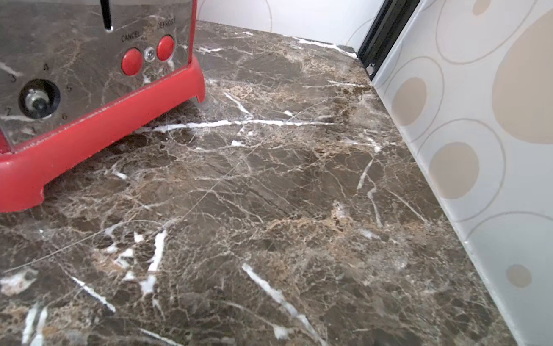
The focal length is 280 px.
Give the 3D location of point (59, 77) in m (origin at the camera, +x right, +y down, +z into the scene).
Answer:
(-0.107, -0.044, 0.128)

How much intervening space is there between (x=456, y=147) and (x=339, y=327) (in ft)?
0.84

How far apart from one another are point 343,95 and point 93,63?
0.846 ft

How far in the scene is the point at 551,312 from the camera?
0.816 ft

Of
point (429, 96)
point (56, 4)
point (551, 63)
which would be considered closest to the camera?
point (56, 4)

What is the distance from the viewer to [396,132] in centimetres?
32.0

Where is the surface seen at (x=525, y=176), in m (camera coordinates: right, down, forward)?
(0.209, 0.005, 0.279)

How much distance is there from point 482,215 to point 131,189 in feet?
1.05

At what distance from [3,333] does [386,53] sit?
498 mm

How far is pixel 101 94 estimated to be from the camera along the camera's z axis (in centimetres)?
15.5

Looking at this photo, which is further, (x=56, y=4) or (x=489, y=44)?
(x=489, y=44)

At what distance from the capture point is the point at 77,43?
0.422 ft

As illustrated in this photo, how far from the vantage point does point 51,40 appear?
0.386ft

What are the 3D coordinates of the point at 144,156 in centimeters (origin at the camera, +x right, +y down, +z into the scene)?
(-9.9, -1.1, 20.1)

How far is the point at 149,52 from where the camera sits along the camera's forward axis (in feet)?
0.57

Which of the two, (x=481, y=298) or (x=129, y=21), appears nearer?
(x=129, y=21)

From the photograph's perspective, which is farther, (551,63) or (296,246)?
(551,63)

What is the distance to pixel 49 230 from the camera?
14.7 cm

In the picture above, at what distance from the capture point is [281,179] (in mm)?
230

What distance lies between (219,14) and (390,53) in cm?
24.9

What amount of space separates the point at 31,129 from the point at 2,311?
3.38 inches

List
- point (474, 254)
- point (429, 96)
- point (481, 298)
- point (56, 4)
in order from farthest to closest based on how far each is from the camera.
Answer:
point (429, 96) → point (474, 254) → point (481, 298) → point (56, 4)

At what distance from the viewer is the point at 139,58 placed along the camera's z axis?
0.552 feet
